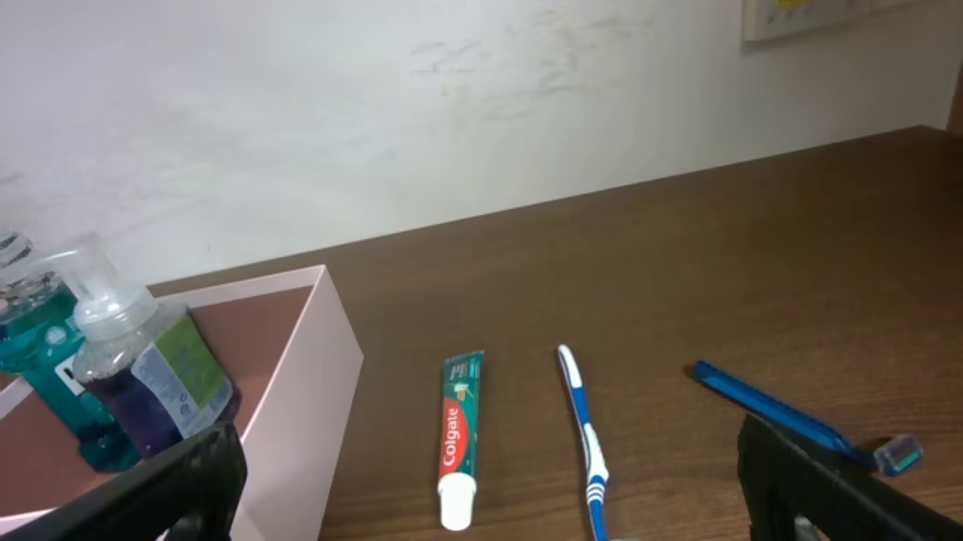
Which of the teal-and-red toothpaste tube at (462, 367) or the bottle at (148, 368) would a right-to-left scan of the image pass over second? the bottle
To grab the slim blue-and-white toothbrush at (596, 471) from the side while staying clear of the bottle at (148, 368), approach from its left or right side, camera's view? right
